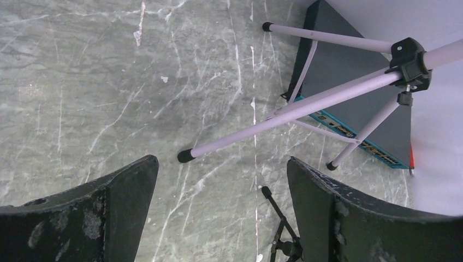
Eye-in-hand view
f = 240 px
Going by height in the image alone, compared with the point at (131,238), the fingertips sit higher.
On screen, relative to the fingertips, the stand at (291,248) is lower.
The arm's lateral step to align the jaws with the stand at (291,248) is 10 centimeters to the right.
